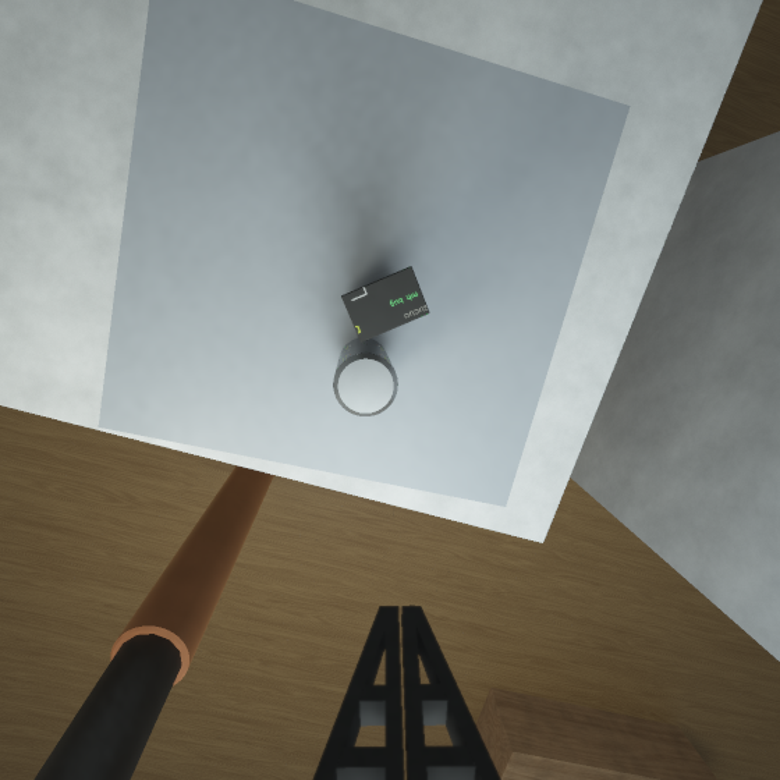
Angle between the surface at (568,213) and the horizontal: 0 deg
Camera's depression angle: 77 deg
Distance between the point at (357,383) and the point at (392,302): 3.6 inches
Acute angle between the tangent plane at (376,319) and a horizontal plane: 0 deg
